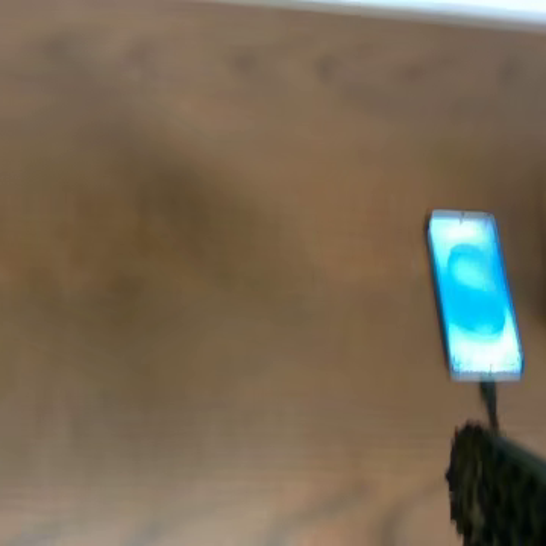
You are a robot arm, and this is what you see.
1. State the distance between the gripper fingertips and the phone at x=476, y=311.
0.450 meters
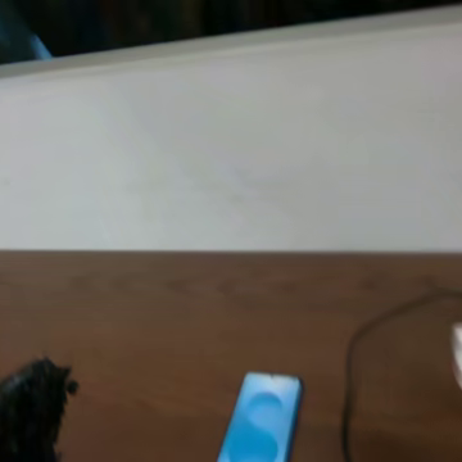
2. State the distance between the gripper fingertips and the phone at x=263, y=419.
0.418 meters
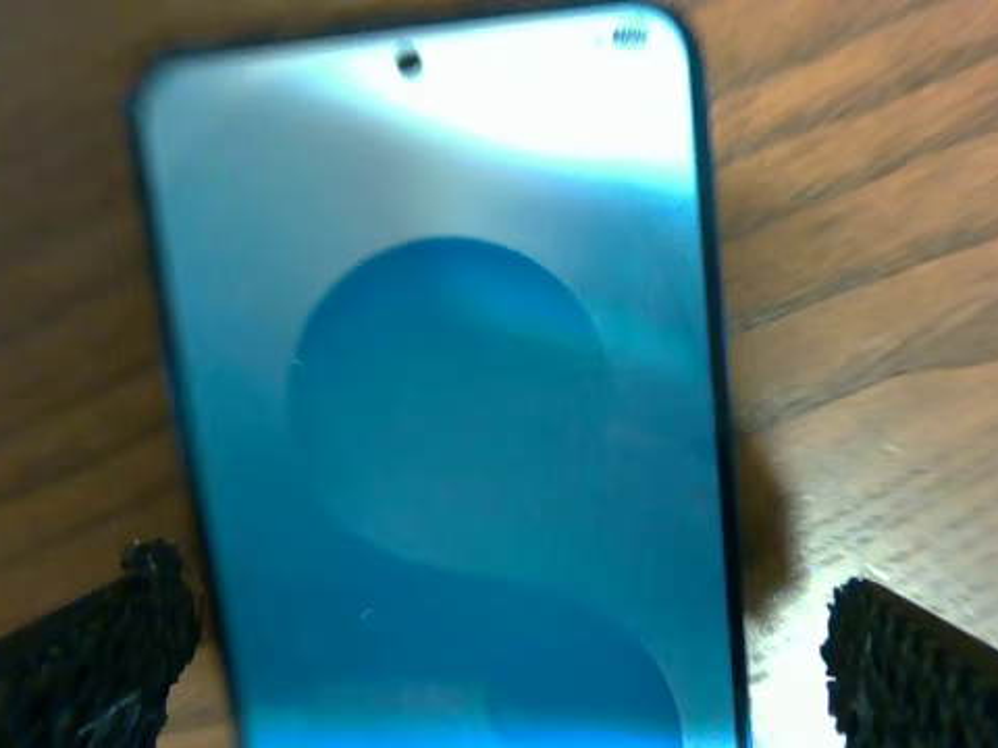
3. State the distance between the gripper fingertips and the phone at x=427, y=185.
0.060 meters
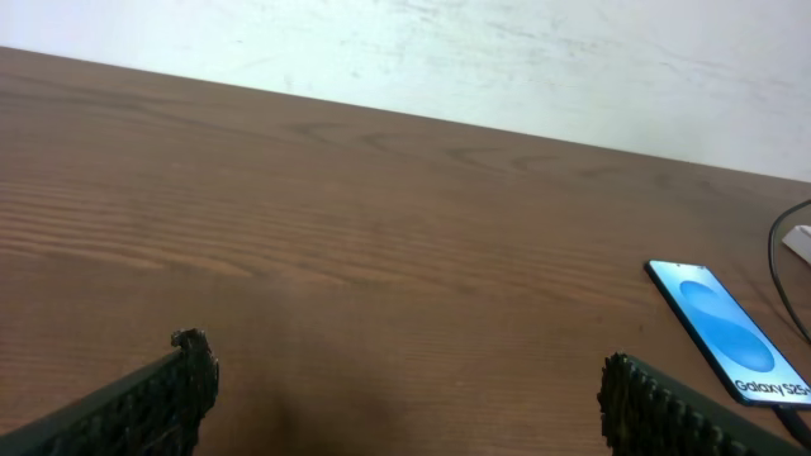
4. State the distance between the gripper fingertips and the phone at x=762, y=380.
0.377 meters
